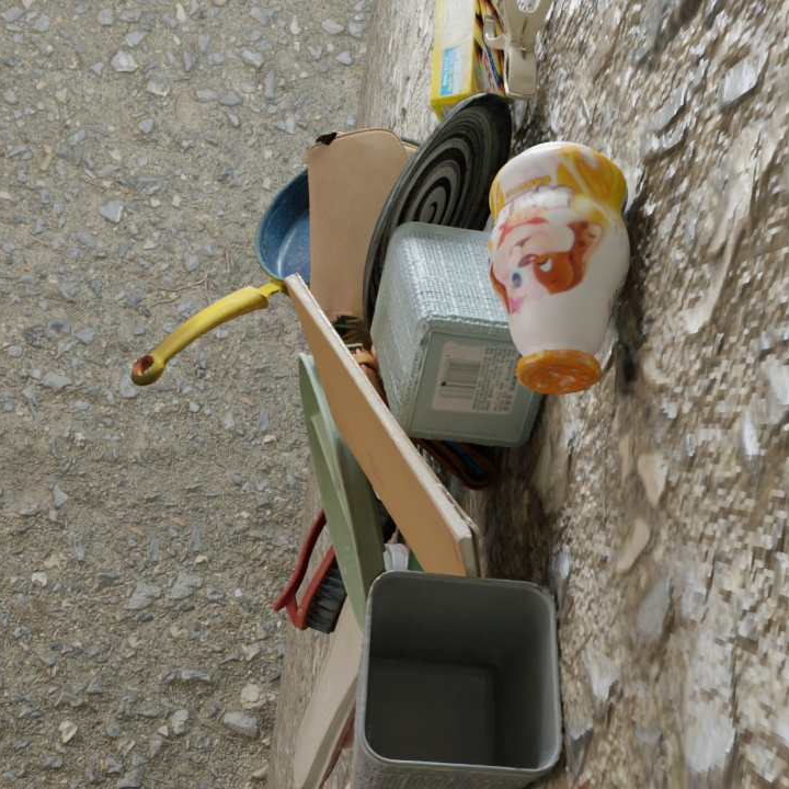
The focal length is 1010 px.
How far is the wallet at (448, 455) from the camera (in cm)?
67.6
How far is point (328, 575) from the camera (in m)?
0.935
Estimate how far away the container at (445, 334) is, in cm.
57.9
